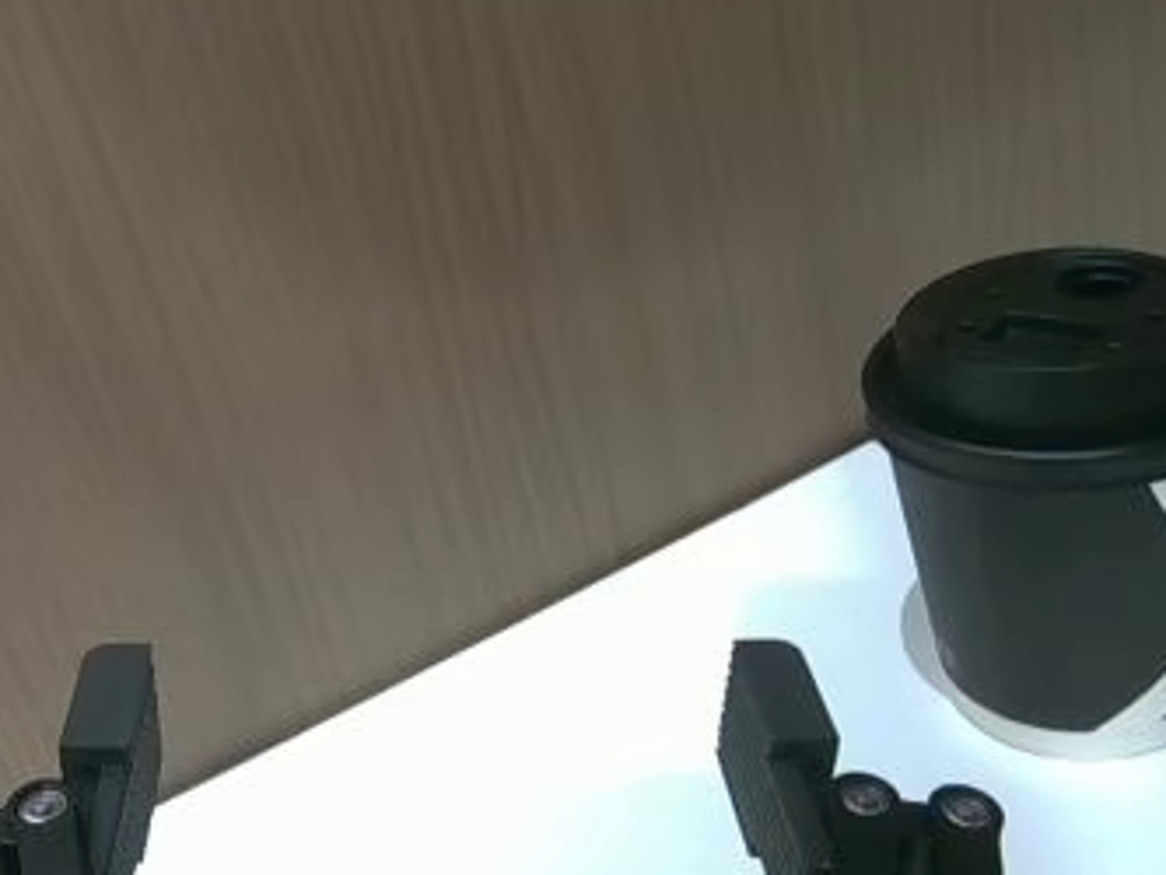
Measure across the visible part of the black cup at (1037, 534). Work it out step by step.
Actual size ≈ 12.2 cm
Edges: (990, 729), (1106, 249)
Size in the image = √((1106 − 990)² + (729 − 249)²) = 494 px
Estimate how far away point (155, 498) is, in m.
0.390
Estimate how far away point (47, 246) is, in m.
0.357
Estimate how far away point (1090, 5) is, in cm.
48.9
